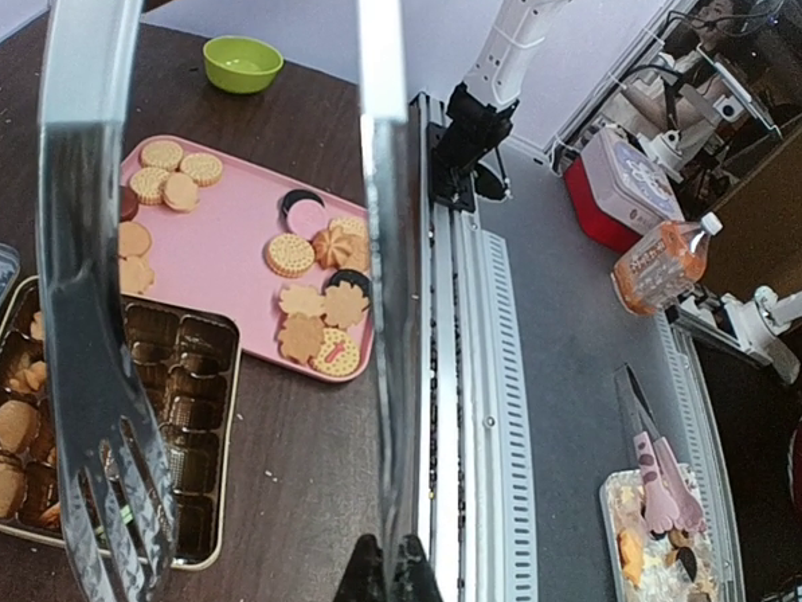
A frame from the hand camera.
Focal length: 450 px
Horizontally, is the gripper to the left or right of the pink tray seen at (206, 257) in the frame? Right.
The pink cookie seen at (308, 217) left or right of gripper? Left.
